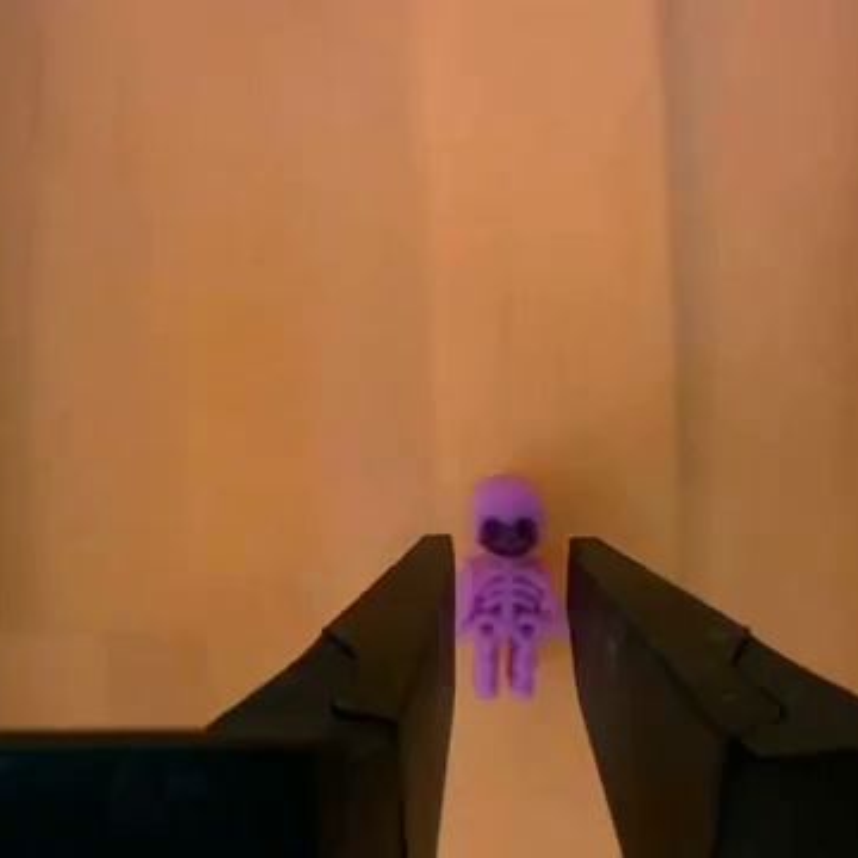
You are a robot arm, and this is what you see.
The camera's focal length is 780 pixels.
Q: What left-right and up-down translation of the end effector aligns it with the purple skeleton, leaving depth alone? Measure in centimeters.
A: 0.0 cm to the left and 0.9 cm down.
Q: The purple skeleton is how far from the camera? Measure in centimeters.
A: About 11.7 cm.
